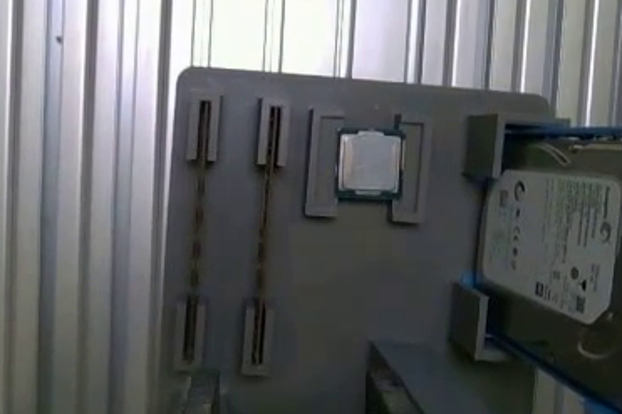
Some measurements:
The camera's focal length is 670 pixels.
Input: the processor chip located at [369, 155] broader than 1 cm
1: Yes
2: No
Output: 1
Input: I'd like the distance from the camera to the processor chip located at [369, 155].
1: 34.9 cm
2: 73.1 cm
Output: 1
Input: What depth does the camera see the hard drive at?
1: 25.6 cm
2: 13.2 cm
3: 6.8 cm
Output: 1
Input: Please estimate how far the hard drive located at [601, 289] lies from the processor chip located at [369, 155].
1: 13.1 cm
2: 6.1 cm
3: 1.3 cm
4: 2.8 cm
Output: 1
